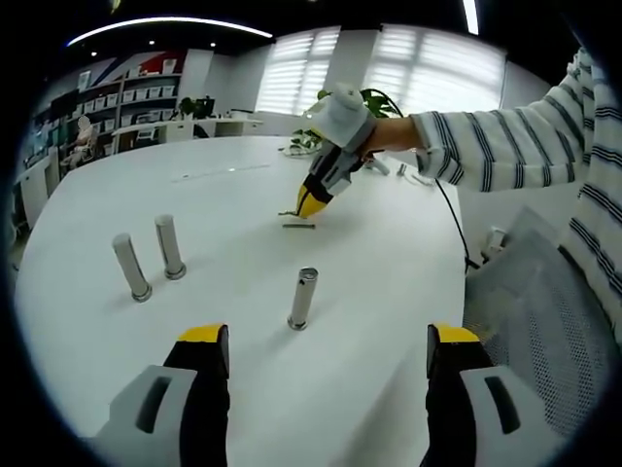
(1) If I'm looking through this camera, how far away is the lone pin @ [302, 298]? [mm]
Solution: around 147 millimetres
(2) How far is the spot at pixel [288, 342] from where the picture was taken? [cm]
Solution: around 15 centimetres
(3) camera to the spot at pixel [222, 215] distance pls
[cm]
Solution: around 29 centimetres
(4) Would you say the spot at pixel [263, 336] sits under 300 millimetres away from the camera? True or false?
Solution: true
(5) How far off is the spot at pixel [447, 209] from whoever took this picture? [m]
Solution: around 0.68 metres
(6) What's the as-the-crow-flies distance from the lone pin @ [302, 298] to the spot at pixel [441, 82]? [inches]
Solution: around 106 inches
